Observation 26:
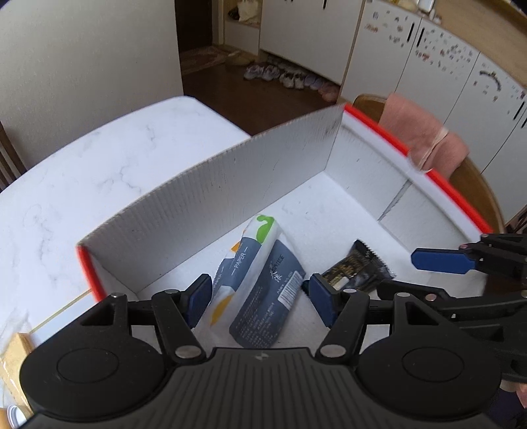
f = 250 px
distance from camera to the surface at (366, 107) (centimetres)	45
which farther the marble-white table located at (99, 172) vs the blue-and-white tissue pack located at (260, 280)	marble-white table
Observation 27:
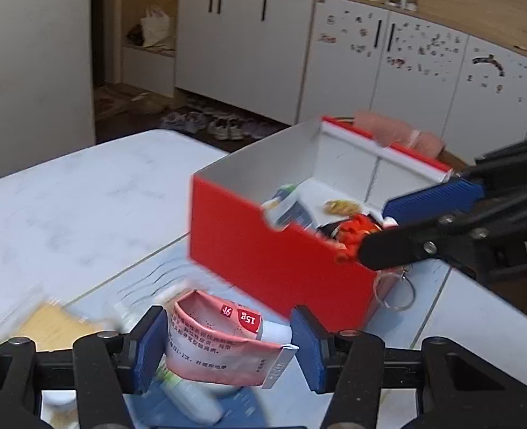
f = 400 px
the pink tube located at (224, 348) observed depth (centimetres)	13
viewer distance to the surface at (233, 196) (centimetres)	37
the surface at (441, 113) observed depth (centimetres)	179
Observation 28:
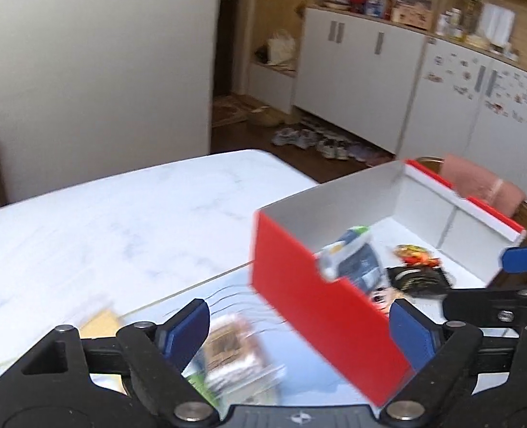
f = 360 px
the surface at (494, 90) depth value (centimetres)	149
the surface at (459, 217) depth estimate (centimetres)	45
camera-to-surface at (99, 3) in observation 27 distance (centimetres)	265
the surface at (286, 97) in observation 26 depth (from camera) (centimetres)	180
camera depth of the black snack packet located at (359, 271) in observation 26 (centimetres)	22
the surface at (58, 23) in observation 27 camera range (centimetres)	108
